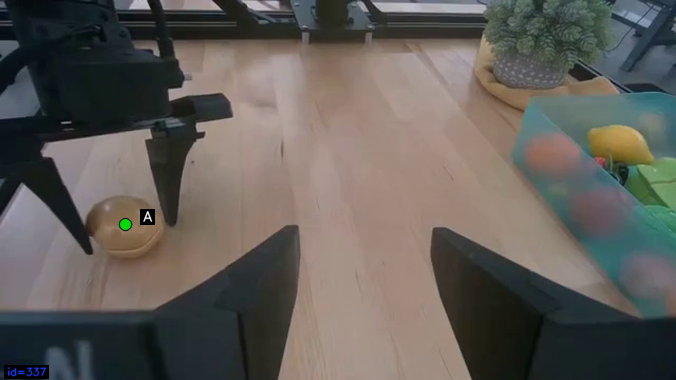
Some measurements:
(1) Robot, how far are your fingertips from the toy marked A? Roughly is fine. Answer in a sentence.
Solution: The gap between the jaw tips and the toy marked A is about 0.21 m.
